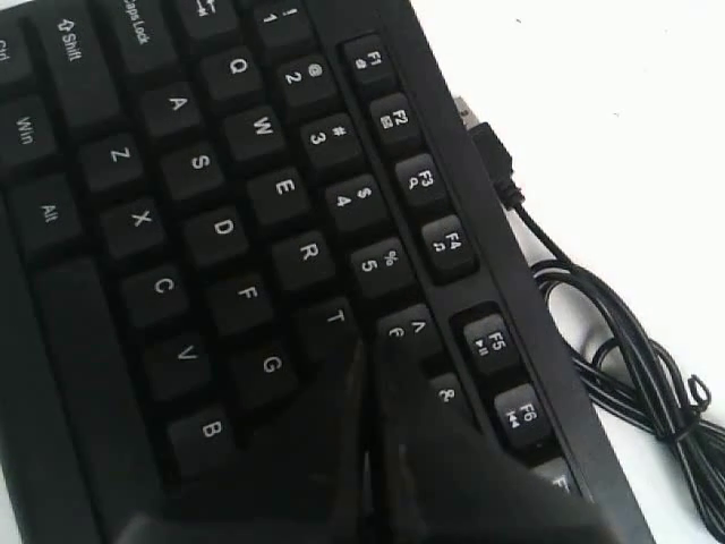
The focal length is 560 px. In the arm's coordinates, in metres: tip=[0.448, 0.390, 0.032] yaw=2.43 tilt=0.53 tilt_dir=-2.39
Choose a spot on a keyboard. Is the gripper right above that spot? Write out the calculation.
Keyboard: at (242, 184)
Where the gripper would land: (359, 396)
Gap right in the image ≈ -0.032 m
Gap up in the image ≈ 0.056 m
Image right, in the arm's axes = (cos(yaw), sin(yaw)) = (cos(2.43), sin(2.43)) = (-0.757, 0.653)
Image up, in the arm's axes = (-sin(yaw), cos(yaw)) = (-0.653, -0.757)
Move = gap right × image right + gap up × image up = -0.032 × (-0.757, 0.653) + 0.056 × (-0.653, -0.757) = (-0.012, -0.063) m
Goal = tip + move = (0.448, 0.390) + (-0.012, -0.063) = (0.436, 0.327) m
Length of the move = √((-0.012)² + (-0.063)²) = 0.064 m
Lined up (within 0.02 m)? 0.064 ≥ 0.02, so no
